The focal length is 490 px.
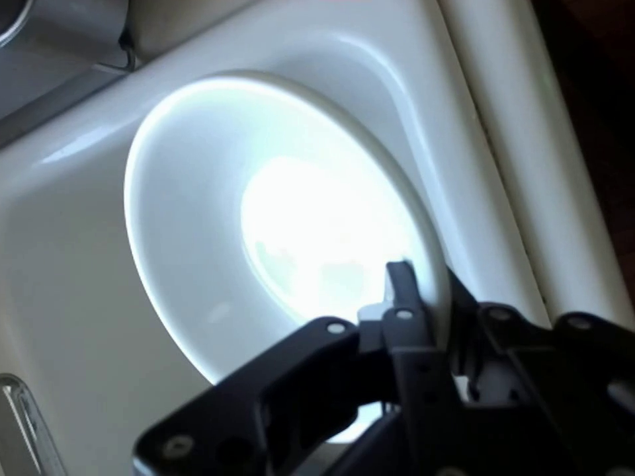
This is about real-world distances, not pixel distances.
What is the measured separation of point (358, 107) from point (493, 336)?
25.1cm

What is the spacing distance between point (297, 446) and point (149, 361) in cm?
40.5

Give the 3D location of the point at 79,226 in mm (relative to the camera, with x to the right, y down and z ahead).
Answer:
(-226, -11, 467)

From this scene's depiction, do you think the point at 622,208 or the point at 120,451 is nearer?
the point at 120,451

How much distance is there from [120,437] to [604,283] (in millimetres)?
454

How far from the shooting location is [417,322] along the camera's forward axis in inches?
4.87

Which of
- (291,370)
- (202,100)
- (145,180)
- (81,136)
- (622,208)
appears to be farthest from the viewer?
(622,208)

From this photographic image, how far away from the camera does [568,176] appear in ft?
0.942

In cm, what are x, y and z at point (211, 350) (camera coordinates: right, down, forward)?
(-4.7, 5.0, 21.6)

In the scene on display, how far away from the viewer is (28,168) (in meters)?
0.435

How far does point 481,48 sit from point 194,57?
7.59 inches

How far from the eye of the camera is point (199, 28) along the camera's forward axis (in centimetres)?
35.2

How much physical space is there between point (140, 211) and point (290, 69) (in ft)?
0.582

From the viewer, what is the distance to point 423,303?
5.65 inches

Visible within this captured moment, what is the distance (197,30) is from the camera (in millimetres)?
353

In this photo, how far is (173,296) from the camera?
216mm

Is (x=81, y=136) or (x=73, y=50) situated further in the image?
(x=81, y=136)

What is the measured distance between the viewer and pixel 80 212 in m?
0.462

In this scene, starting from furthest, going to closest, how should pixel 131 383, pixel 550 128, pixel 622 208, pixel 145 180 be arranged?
1. pixel 622 208
2. pixel 131 383
3. pixel 550 128
4. pixel 145 180

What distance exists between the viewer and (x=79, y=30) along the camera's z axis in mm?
289

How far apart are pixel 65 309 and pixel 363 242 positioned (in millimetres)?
408

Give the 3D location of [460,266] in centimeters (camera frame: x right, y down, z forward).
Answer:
(9.2, 1.8, 31.1)

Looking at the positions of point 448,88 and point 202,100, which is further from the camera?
point 448,88
